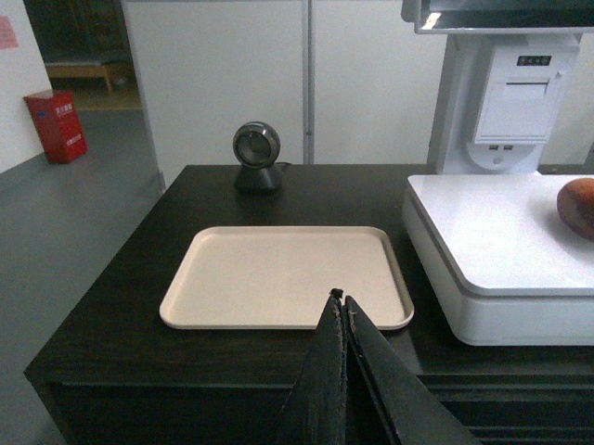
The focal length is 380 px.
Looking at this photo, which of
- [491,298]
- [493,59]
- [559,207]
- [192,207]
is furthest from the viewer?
[192,207]

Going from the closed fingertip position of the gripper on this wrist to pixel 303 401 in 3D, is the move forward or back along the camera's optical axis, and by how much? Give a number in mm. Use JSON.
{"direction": "back", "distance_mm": 35}

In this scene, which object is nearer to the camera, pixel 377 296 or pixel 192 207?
pixel 377 296

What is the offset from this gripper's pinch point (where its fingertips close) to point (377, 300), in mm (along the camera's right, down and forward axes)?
(79, 65, 363)

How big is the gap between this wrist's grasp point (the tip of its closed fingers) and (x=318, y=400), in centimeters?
3.7

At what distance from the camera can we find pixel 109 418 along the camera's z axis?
40.6 centimetres

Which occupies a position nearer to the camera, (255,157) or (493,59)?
(493,59)

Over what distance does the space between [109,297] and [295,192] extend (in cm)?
39.5

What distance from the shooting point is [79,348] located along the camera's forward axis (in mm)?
403

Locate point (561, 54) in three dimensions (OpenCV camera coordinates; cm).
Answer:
(37.2, -26.0, 54.1)

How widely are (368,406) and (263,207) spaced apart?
0.633 meters

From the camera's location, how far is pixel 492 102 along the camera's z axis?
1.873 feet

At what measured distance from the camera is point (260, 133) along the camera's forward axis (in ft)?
2.305

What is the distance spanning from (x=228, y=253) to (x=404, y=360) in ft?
0.976

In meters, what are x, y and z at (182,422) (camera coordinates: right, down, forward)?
(-0.134, 0.208, 0.398)

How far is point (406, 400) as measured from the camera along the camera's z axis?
0.065 m

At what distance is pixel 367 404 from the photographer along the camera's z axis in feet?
0.231

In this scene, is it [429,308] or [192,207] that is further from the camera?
[192,207]

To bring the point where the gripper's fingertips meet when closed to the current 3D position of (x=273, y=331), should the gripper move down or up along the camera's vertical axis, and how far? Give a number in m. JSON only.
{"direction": "down", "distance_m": 0.093}

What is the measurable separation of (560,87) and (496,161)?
140 millimetres

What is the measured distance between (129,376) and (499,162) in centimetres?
64.3

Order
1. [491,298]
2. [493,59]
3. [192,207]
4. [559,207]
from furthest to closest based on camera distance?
1. [192,207]
2. [493,59]
3. [559,207]
4. [491,298]

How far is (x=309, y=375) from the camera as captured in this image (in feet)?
0.234

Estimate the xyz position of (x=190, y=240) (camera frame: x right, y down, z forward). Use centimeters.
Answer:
(-18.5, 1.6, 59.2)

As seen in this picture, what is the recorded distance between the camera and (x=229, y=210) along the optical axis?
0.680 meters

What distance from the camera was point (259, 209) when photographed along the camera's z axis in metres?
0.683

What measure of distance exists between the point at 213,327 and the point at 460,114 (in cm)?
51.4
